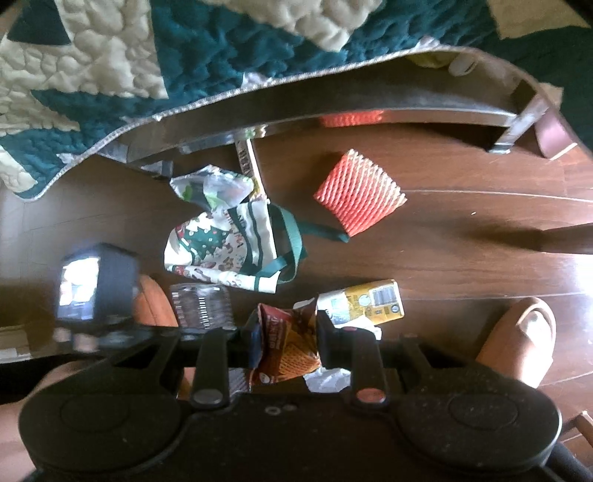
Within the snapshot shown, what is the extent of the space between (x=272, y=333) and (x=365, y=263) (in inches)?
10.35

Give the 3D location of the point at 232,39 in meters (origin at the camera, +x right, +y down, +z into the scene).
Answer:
(-0.039, -0.143, 0.143)

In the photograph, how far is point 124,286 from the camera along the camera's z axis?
0.578 feet

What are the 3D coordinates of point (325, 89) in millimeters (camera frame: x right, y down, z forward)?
(37, -176, 264)

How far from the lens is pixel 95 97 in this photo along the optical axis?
16.9 cm

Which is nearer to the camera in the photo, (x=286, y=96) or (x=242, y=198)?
(x=286, y=96)

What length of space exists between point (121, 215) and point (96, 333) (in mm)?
455

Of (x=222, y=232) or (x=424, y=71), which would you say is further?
(x=222, y=232)

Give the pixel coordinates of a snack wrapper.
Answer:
(285,356)

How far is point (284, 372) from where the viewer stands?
11.8cm

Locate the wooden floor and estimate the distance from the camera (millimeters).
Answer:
(463, 237), 317 millimeters

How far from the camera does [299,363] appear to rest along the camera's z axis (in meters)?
0.121

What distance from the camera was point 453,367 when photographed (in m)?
0.068

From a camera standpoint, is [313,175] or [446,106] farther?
[313,175]

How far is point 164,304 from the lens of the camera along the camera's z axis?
1.484 feet

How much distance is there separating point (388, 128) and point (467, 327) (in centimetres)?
29.9

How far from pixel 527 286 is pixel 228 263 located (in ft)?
1.447

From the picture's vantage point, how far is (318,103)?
269mm

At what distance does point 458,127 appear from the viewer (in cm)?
31.2
